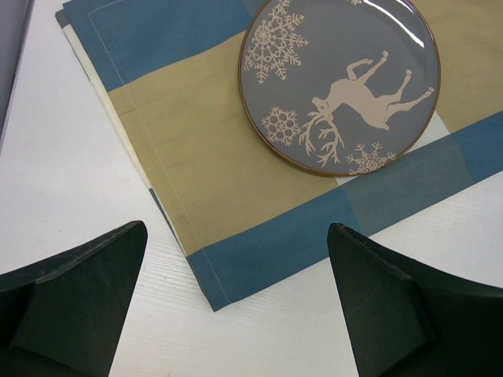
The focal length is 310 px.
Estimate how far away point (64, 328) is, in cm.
8.4
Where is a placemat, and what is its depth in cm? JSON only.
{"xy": [250, 217], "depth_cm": 32.7}
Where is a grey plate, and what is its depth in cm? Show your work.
Pixel: (339, 75)
Endpoints: (240, 87), (438, 87)
Size in pixels = 438 - 240 = 198 px
True size ≈ 21.4 cm
Depth = focal length * true size / size in pixels = 310 * 21.4 / 198 = 33.5 cm
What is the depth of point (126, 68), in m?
0.325
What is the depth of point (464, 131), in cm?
33.8
